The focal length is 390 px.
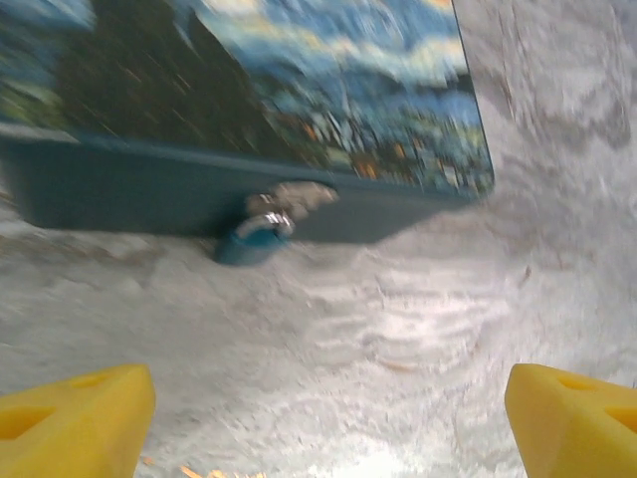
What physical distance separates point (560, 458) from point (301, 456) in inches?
4.61

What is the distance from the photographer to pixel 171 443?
0.14m

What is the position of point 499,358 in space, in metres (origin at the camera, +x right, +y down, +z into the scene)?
(0.115, 0.075, 0.245)

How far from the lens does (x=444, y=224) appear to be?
25.4 centimetres

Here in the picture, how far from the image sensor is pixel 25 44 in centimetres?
8.5

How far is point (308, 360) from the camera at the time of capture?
7.05 inches

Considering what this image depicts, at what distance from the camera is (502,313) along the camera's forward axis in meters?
0.26

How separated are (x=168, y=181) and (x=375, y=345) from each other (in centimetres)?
13.5

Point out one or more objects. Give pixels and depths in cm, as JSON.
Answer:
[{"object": "box", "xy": [119, 189], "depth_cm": 11.5}, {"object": "padlock", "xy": [249, 242], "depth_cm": 15.0}]

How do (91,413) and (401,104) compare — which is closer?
(91,413)

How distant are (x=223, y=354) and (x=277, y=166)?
3.47 inches

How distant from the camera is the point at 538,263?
296mm

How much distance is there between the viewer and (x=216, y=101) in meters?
0.10

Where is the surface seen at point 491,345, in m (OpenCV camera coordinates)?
(0.110, 0.067, 0.245)

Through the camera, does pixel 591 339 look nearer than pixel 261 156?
No

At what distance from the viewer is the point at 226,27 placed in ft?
0.37

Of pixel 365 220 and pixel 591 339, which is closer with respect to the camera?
pixel 365 220

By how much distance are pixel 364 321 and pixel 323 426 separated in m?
0.05
